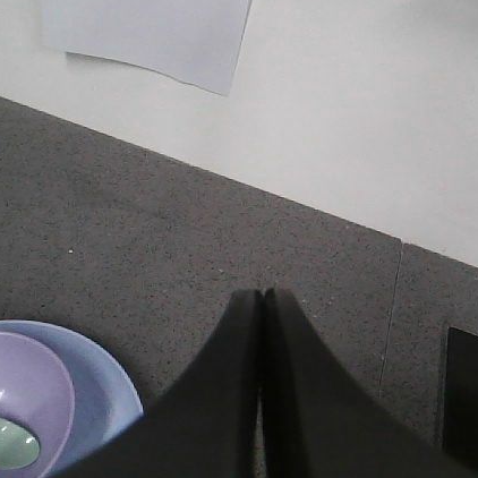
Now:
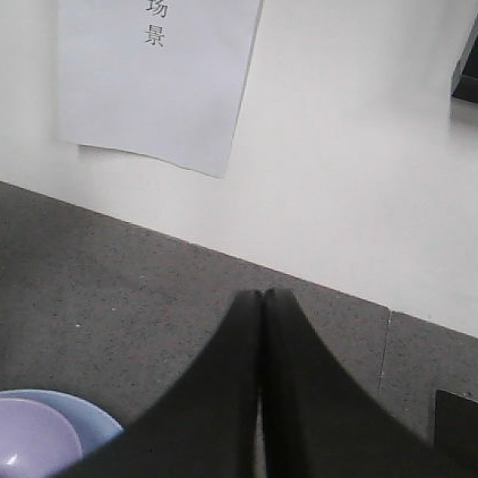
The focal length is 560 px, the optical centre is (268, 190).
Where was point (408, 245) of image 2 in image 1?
[428, 174]
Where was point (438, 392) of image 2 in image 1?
[451, 330]
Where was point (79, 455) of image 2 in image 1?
[70, 395]
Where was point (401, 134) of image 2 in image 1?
[432, 50]
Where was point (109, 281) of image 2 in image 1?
[103, 204]
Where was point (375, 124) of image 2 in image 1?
[403, 37]
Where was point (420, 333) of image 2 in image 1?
[434, 267]
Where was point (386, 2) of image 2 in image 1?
out of view
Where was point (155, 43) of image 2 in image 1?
out of view
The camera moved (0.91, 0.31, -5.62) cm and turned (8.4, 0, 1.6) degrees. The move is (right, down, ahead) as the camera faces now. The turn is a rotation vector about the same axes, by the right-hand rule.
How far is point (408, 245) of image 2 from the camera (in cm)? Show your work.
In image 1: (428, 174)
Lens distortion: small
With the camera's turn undone = (428, 174) rotated by (-8.4, 0, -1.6) degrees = (430, 252)
Parallax in x = 430 - 408 = 22 px
Pixels from centre = 430 - 268 = 162 px
Depth = (focal length · move right - pixels from centre · move ahead) / parallax = (560 · 0.91 - 162 · (-5.62)) / 22 = (509.6 - (-910.44)) / 22 = 1420.04 / 22 = 64.5 cm
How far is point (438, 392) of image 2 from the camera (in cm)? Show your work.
In image 1: (451, 330)
Lens distortion: small
With the camera's turn undone = (451, 330) rotated by (-8.4, 0, -1.6) degrees = (465, 416)
Parallax in x = 465 - 438 = 27 px
Pixels from centre = 465 - 268 = 197 px
Depth = (focal length · move right - pixels from centre · move ahead) / parallax = (560 · 0.91 - 197 · (-5.62)) / 27 = (509.6 - (-1107.14)) / 27 = 1616.74 / 27 = 59.9 cm
